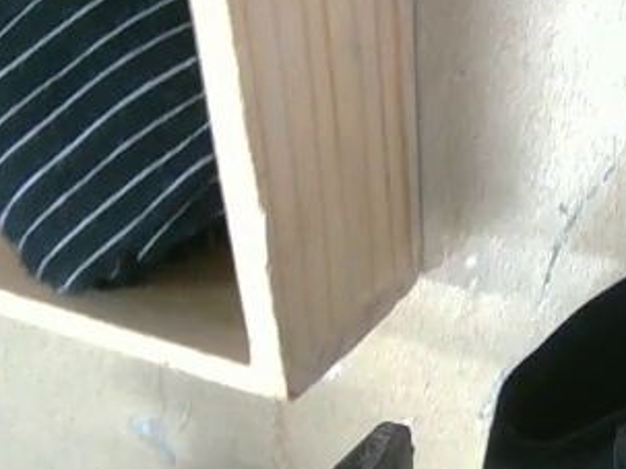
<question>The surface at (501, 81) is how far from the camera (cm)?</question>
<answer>about 16.2 cm</answer>
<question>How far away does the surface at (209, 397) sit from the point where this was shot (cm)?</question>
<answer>about 25.7 cm</answer>
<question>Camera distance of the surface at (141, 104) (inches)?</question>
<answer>about 5.8 in</answer>
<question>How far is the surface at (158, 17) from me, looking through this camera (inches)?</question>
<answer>about 5.8 in</answer>
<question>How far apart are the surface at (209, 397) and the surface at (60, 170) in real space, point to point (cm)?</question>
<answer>about 11.8 cm</answer>
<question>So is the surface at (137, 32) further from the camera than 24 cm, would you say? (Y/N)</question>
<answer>N</answer>
